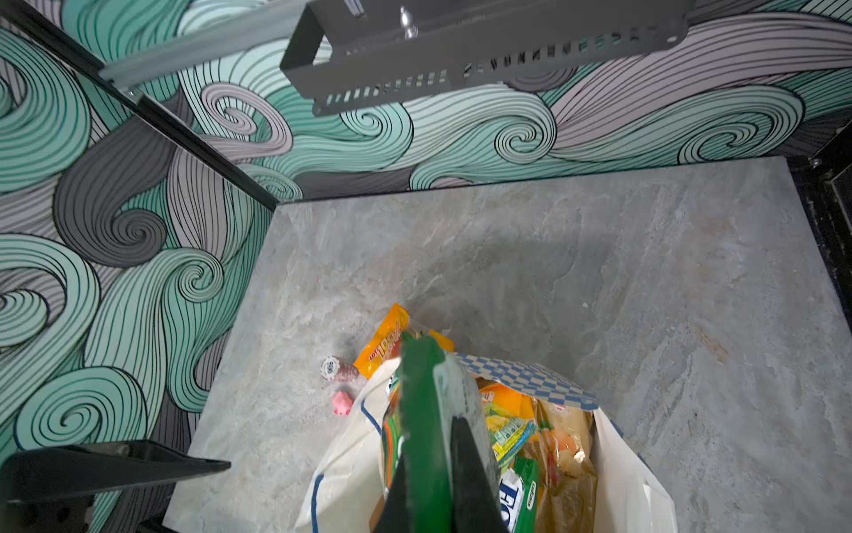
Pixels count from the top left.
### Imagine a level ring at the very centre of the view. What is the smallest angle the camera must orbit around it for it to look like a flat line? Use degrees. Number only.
58

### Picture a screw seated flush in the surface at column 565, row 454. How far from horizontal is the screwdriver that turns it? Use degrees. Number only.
74

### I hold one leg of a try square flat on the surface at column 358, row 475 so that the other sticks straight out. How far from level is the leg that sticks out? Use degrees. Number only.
7

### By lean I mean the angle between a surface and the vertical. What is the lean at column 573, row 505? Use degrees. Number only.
82

